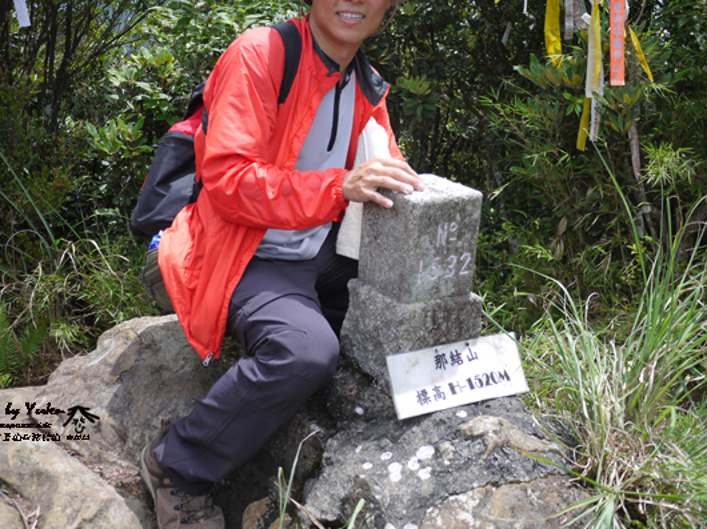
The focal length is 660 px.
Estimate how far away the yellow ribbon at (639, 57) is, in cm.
285.4
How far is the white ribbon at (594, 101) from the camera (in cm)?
297.7
